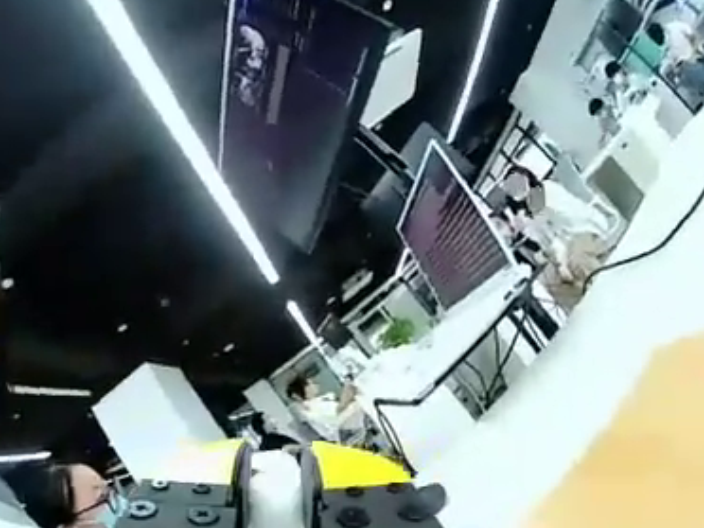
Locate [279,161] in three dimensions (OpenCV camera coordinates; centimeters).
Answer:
(-16.1, -23.5, 88.3)

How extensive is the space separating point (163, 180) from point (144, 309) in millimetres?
1621

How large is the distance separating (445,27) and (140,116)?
3111mm

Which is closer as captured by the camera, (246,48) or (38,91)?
(246,48)

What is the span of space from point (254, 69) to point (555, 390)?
79.2cm

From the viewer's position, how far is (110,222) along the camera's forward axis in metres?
2.733

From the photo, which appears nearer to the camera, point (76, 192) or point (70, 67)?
point (70, 67)

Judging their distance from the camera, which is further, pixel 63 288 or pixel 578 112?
pixel 578 112

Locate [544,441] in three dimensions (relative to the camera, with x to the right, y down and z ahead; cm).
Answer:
(19.4, 16.5, 32.8)

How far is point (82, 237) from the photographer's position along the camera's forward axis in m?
2.625

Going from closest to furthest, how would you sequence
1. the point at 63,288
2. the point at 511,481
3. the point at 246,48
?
the point at 511,481, the point at 246,48, the point at 63,288

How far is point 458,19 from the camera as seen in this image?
3598 mm

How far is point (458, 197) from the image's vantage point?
24.89 inches

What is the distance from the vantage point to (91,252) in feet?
9.156

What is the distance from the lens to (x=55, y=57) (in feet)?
5.223

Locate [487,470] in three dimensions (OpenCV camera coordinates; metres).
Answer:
(0.156, 0.215, 0.373)

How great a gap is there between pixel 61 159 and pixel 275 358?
4504mm

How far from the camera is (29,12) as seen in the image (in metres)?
1.273

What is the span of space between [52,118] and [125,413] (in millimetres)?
3214

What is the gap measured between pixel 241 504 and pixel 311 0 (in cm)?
71.8

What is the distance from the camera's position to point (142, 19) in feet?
6.129

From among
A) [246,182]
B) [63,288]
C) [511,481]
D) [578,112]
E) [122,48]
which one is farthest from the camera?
[578,112]

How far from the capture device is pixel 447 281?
0.814 m
